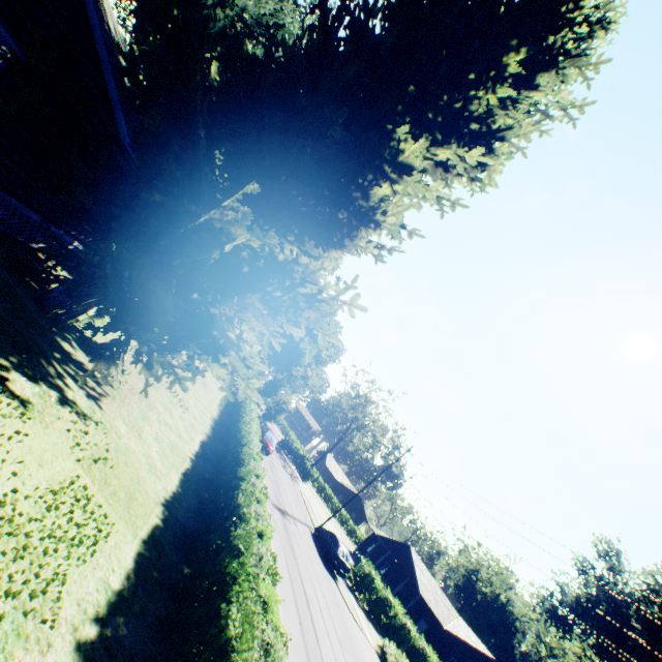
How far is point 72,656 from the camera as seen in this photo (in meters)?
4.16

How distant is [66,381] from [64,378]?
0.09m

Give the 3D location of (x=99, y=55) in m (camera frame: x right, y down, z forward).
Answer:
(-5.87, -6.99, 8.40)

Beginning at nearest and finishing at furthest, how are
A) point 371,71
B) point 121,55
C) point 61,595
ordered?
1. point 61,595
2. point 121,55
3. point 371,71

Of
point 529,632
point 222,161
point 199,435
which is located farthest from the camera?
point 529,632

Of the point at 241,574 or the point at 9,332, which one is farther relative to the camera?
the point at 9,332

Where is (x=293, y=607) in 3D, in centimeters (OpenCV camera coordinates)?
(-141, 1032, 1234)

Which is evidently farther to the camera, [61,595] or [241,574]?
[241,574]

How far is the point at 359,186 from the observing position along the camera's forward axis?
32.8 ft

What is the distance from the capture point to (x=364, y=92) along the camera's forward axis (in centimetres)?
991

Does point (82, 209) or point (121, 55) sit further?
point (82, 209)

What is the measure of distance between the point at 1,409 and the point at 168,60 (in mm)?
10484

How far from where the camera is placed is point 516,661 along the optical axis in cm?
5547

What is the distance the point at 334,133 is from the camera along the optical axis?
8773 millimetres

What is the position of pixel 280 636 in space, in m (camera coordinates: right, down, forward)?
(-0.80, 4.88, 5.29)

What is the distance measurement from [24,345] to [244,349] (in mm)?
5172

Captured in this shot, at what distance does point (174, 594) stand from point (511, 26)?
1850 centimetres

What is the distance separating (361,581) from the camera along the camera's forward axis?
27344 mm

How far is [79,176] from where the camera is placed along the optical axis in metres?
6.73

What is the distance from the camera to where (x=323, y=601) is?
16.7 m

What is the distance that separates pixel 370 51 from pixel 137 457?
1299cm

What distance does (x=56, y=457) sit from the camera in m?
6.10

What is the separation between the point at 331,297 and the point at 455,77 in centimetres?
811
